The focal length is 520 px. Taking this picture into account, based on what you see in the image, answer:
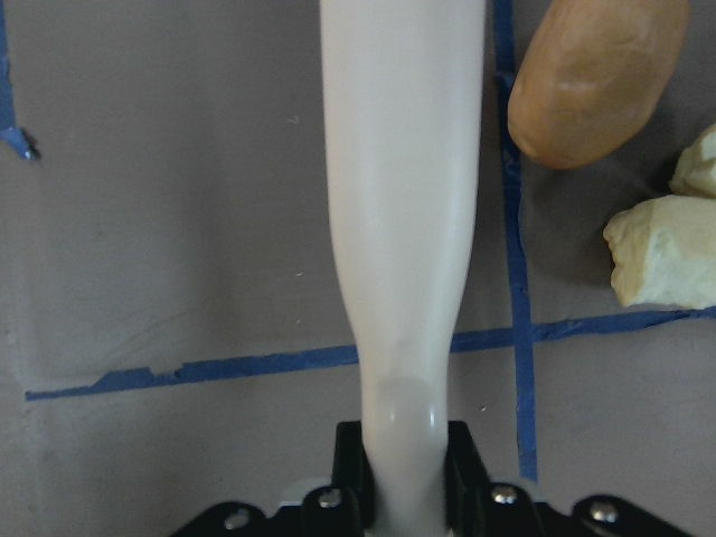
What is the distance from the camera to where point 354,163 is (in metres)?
0.130

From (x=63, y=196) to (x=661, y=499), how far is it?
13.88 inches

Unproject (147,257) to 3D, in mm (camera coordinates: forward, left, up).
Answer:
(253, 104, 6)

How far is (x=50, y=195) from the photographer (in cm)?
24.6

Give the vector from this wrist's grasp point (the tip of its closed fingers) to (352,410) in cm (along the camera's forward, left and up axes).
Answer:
(10.8, 1.7, -1.5)

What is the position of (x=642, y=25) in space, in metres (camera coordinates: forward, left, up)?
(0.204, -0.111, 0.097)

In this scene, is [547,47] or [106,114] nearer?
[547,47]

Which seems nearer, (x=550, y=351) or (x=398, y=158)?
(x=398, y=158)

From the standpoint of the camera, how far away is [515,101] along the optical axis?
237 millimetres

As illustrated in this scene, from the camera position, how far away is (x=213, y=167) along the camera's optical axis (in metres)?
0.252

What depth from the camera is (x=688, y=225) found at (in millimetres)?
234

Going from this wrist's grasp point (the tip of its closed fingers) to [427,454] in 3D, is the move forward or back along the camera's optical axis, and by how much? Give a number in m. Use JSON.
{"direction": "back", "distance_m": 0.025}

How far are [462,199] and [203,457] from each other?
201mm

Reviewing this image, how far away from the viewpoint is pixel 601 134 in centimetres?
21.8

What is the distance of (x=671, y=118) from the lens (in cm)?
27.2

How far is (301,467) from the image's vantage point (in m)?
0.267

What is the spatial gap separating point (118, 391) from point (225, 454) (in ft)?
0.203

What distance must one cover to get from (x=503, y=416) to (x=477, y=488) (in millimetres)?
170

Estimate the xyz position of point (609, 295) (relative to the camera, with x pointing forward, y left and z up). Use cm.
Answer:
(27.6, -13.2, -1.4)

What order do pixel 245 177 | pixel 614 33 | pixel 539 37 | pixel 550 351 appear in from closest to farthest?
pixel 614 33 → pixel 539 37 → pixel 245 177 → pixel 550 351

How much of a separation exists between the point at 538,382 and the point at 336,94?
0.674ft

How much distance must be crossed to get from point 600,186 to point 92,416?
0.929ft

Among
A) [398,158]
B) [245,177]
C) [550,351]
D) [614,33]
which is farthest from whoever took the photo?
[550,351]

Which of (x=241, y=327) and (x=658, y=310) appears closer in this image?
(x=241, y=327)

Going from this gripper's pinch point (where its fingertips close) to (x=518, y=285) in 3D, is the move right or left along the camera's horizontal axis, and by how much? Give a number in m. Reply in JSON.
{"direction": "right", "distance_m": 0.070}

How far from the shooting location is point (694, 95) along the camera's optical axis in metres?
0.272

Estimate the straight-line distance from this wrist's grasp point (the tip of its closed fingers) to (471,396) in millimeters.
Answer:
122
